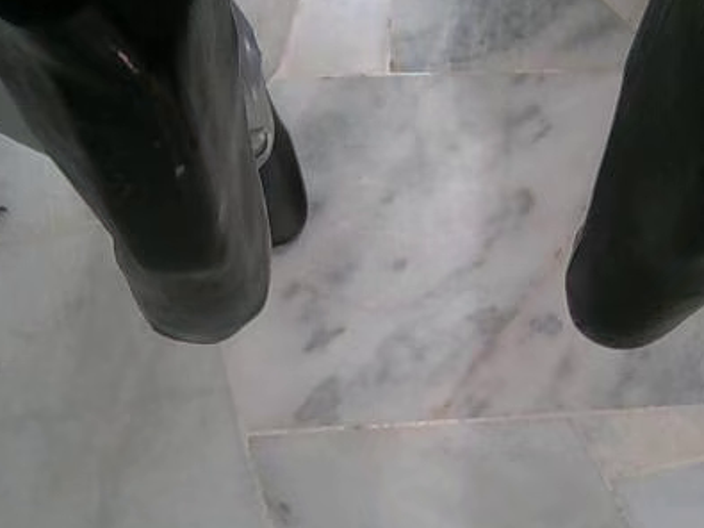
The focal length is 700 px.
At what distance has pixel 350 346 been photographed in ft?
2.046

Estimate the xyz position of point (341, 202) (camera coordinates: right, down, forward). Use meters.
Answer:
(-0.009, -0.052, 0.623)

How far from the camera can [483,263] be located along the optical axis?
631mm

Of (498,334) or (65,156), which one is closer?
(65,156)

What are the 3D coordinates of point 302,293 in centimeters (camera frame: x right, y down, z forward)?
(-4.4, 2.7, 62.2)

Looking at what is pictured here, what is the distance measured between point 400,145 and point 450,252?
104 mm

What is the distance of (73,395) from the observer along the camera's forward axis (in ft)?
2.006

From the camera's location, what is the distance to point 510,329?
63.1 cm

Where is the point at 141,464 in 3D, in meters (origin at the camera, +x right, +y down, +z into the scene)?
(-0.188, 0.180, 0.614)

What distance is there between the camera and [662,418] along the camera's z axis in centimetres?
63.7

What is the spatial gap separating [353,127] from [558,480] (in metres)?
0.371

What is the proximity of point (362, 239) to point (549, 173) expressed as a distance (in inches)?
7.03

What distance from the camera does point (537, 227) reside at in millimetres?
634

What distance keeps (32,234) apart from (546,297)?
0.455m

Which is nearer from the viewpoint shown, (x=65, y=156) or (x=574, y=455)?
(x=65, y=156)

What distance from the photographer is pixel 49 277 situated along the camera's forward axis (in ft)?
2.005

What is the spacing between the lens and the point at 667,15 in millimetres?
71

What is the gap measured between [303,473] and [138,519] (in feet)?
0.506

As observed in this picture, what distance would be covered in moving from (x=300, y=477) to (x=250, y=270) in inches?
22.34

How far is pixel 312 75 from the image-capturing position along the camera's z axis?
24.49 inches

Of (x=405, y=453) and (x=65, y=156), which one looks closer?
(x=65, y=156)
